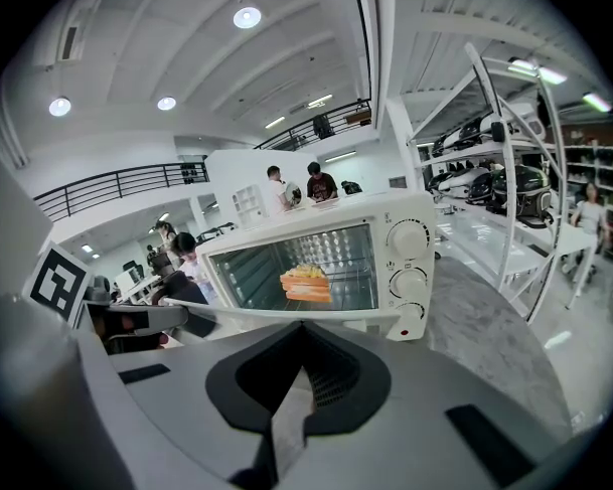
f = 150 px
**In this image, is pixel (304, 249) over 3.6 feet away from the camera?**
no

**Camera-wise, pixel (285, 172) or pixel (420, 279), which is closer?**
pixel (420, 279)

**Please tell me the depth of pixel (222, 200) as seen from the camera. (in feet) A rough figure will do.**
roughly 13 feet

**How far away from the viewer does pixel (239, 146) sit? (in feet) A rough figure will do.**
roughly 17 feet

**What is the depth value of pixel (287, 121)? (in feet) A rough figure will do.**
roughly 15 feet

**How far apart are pixel (239, 146) and pixel (285, 172) in real space, point to point? (in feet) A rough figure will do.**
roughly 11 feet

**Determine the distance from pixel (222, 200) to pixel (304, 249). (in feet) A rough figure will do.**
roughly 15 feet

